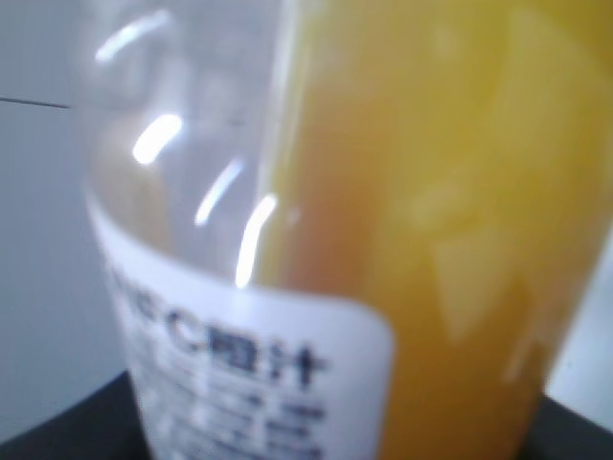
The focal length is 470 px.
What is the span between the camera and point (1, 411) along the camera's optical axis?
0.34m

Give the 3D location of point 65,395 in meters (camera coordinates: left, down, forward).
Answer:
(0.181, 0.133, 0.354)

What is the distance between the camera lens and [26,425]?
1.142 feet

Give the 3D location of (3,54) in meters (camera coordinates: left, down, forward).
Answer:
(0.198, -0.105, 0.307)

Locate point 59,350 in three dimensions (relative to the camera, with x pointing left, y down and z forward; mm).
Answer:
(186, 100, 354)

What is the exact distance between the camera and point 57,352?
1.161 feet

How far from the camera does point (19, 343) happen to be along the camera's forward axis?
1.162 feet

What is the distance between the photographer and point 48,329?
0.35 meters

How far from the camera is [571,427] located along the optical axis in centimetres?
6.9

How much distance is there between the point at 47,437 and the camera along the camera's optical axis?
6.5 centimetres

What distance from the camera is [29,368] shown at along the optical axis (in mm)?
353

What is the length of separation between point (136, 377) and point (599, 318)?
0.425 ft

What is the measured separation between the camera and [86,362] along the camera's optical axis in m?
0.35
